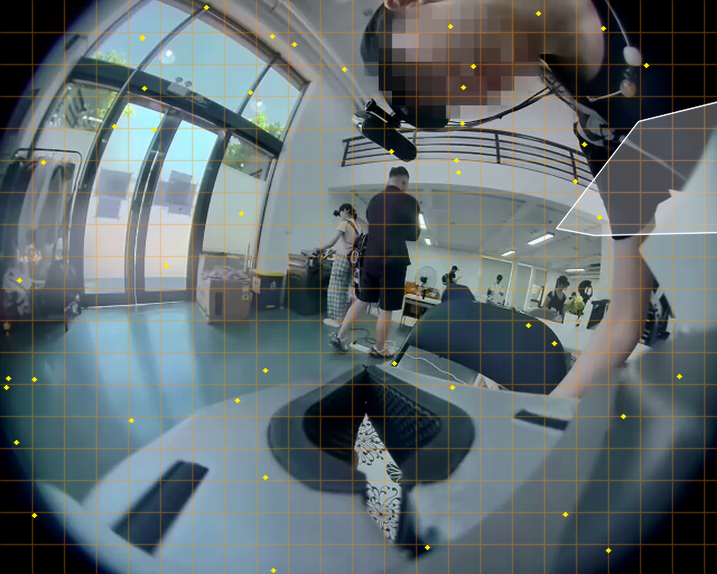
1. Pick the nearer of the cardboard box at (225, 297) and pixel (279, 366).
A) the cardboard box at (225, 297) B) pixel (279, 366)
B) pixel (279, 366)
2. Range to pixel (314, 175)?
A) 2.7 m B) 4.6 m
A) 2.7 m
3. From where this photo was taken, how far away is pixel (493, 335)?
0.4 m
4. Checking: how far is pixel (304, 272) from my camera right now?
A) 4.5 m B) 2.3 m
B) 2.3 m
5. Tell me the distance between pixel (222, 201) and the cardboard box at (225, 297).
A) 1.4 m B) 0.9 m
A) 1.4 m
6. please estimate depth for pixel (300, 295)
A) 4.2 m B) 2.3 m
B) 2.3 m
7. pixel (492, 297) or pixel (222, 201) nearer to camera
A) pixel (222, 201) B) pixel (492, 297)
A) pixel (222, 201)
